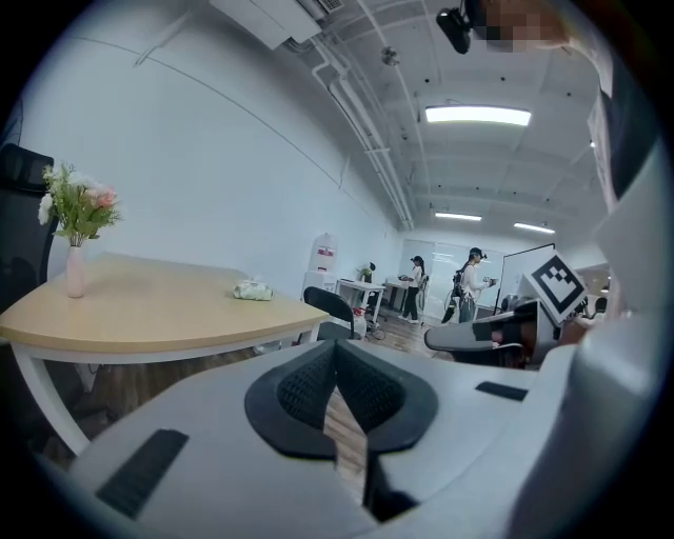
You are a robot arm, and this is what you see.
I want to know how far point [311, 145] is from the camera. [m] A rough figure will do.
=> 1.59 meters.
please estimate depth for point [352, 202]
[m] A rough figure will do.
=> 2.51 meters.
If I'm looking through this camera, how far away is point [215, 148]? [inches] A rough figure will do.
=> 33 inches.
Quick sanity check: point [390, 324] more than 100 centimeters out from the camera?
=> Yes.
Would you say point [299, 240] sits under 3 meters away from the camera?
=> Yes.
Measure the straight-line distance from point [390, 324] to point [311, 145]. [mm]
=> 3164 millimeters.
